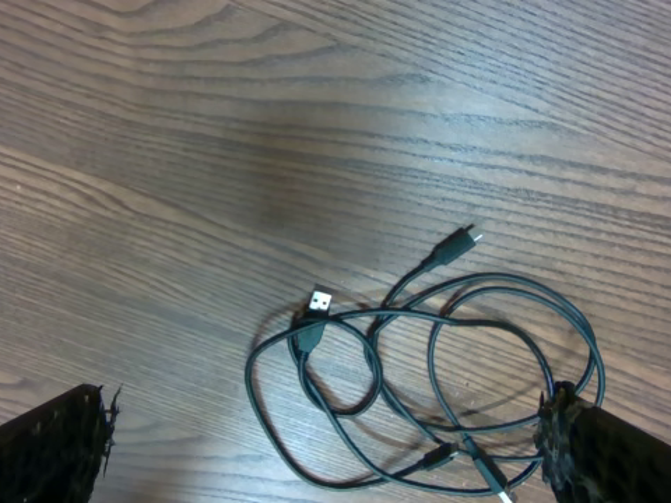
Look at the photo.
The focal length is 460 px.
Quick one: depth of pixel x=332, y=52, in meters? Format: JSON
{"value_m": 0.256}
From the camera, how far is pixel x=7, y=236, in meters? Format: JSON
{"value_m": 0.294}
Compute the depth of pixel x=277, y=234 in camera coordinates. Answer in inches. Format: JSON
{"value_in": 11.3}
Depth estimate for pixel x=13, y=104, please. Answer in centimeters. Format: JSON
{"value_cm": 27.0}
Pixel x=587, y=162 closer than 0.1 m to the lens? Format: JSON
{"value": false}
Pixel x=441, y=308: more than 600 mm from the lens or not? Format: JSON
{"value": false}
